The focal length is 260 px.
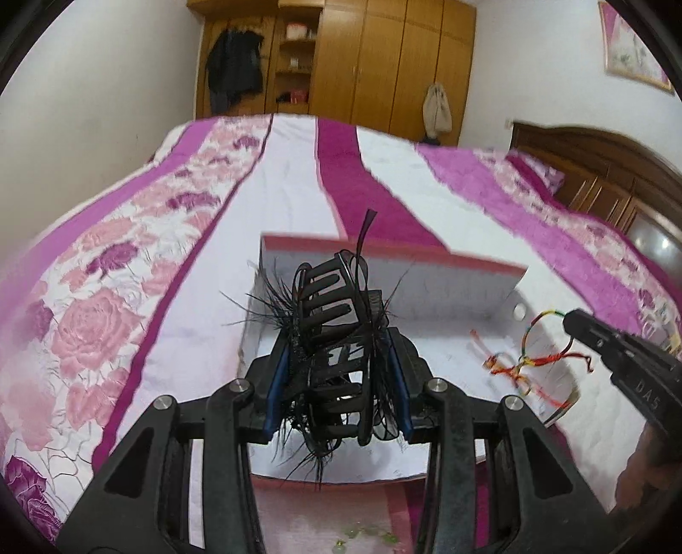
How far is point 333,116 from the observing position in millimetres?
2146

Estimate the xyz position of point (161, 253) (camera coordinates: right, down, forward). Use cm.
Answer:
(-22.2, -2.3, 27.8)

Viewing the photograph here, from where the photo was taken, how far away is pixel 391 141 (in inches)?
41.91

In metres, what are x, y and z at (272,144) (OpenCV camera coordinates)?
(-0.241, -0.474, 0.875)

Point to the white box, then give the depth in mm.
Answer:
[426,277], 231 mm

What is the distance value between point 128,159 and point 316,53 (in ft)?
6.03

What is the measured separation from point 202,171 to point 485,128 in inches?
93.78

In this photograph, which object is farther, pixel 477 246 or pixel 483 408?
pixel 477 246

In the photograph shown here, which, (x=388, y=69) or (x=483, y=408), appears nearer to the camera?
(x=483, y=408)

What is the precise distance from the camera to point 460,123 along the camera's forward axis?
2.21 meters

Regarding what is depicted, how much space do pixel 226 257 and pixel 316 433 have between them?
10.39 inches

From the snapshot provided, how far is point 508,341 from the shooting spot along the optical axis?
0.24m

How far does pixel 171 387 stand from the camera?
0.16 meters

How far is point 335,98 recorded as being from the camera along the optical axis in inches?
80.30

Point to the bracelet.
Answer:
(546, 361)

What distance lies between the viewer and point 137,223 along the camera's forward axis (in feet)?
1.11

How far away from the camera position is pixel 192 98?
2.16m

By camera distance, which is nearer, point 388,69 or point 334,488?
point 334,488

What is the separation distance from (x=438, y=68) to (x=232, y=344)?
2877mm
